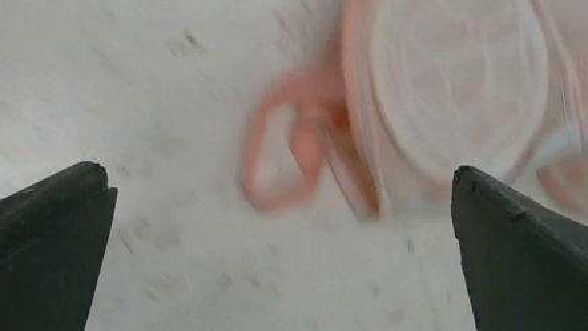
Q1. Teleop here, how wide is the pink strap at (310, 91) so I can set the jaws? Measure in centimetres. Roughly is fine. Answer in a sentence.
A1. To fit around the pink strap at (310, 91), the fingers should spread 5cm.

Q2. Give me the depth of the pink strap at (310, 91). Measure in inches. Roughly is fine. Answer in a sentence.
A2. From the viewpoint of this photo, the pink strap at (310, 91) is 13in away.

